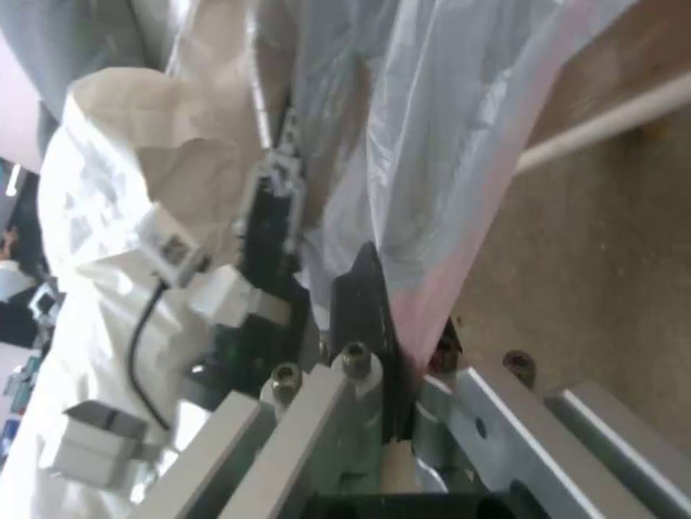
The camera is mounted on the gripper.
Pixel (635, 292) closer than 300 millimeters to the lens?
Nope
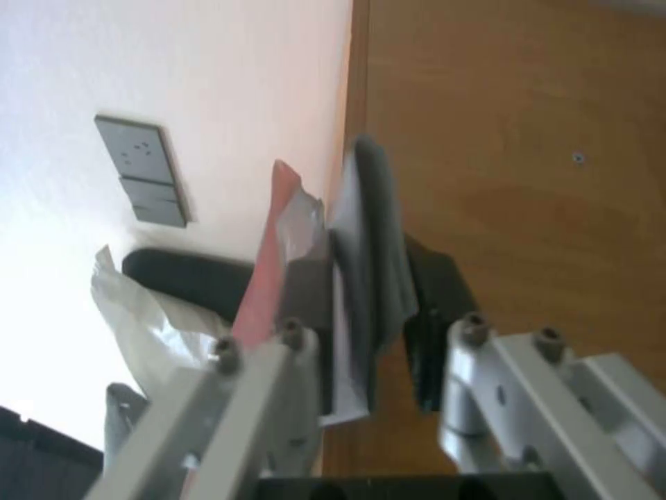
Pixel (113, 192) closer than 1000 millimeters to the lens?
Yep
